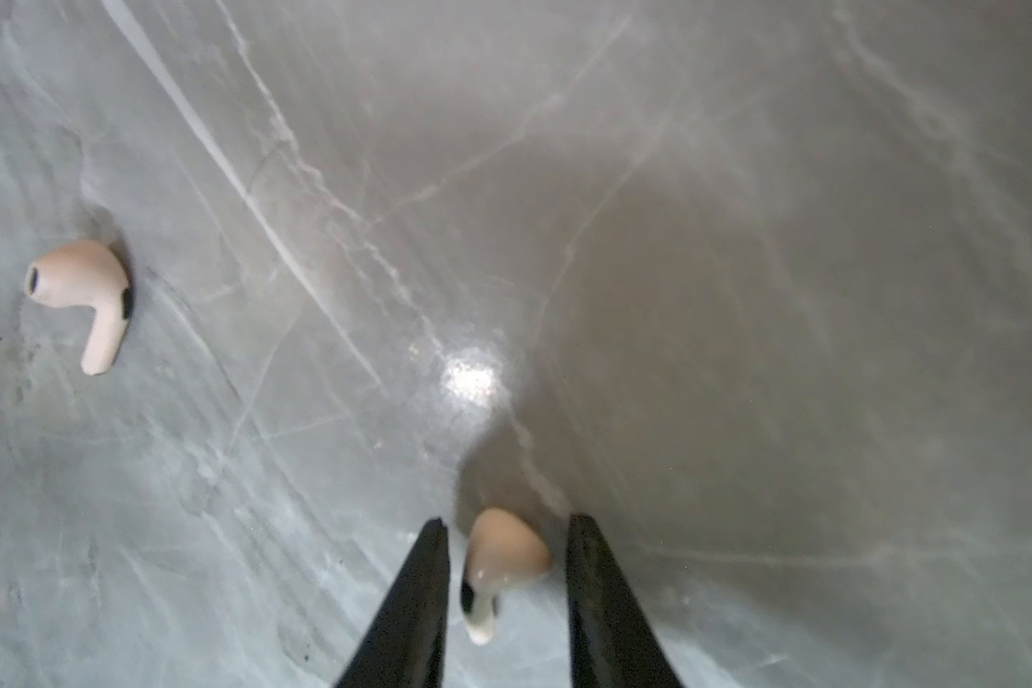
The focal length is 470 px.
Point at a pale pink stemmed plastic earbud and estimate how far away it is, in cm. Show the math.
Position in the image: (78, 274)
Edge pixels: (53, 250), (120, 343)
Size in pixels = sqrt((120 - 53)^2 + (343 - 250)^2) = 115 px
Physical size: about 2.5 cm
Depth = focal length * physical size / size in pixels = 470 * 2.5 / 115 = 10.2 cm
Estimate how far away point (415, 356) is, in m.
0.099
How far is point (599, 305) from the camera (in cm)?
8.8
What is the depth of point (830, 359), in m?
0.080
